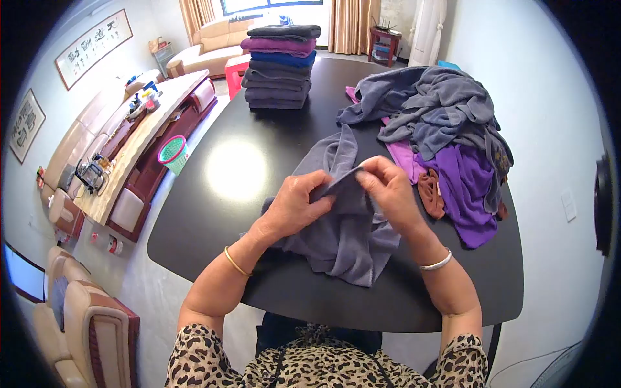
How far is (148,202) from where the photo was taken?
120.2cm

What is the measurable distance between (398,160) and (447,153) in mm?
123

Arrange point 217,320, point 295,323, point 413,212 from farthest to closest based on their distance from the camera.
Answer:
point 295,323 > point 217,320 > point 413,212

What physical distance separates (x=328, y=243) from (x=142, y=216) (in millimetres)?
1587

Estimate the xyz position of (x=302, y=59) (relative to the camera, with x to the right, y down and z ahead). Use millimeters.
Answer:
(-10, -364, 396)

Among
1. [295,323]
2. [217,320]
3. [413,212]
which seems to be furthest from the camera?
[295,323]

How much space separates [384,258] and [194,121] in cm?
198.4

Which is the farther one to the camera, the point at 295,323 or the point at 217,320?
the point at 295,323

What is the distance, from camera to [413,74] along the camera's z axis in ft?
1.365

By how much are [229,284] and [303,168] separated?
0.931 ft

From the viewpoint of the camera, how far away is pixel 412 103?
44.2 centimetres

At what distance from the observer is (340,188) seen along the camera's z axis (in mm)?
297

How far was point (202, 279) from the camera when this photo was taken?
0.259 m

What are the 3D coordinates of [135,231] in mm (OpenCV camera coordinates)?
(-1320, 202, 1092)

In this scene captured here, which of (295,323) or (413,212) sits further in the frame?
(295,323)

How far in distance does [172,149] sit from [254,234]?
4.866 feet

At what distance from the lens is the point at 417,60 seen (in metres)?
1.870

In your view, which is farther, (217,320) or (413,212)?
(217,320)

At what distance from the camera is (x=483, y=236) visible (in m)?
0.315

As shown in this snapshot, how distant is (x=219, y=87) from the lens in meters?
2.094

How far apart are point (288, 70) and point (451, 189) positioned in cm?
47.9

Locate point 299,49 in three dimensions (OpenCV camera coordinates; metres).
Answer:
(-0.017, -0.374, 0.367)

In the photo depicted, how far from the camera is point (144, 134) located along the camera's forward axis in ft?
3.465
